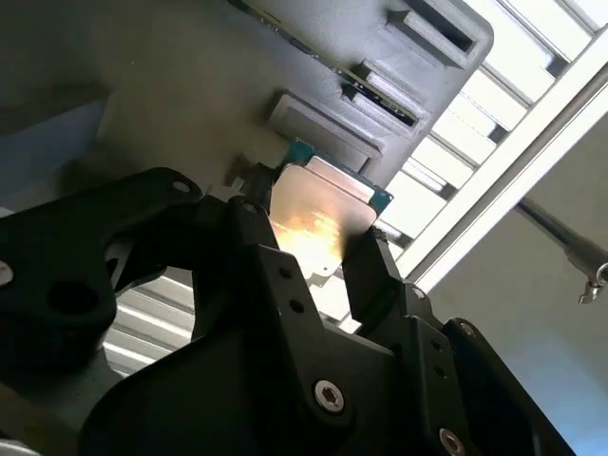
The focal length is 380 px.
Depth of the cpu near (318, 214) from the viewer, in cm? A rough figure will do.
14cm.

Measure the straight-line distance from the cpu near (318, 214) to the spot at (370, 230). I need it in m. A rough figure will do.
0.02m.

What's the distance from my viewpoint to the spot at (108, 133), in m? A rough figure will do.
0.19m.

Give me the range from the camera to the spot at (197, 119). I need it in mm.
186mm.

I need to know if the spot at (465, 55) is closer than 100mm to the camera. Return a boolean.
False

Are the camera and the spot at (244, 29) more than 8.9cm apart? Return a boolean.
True

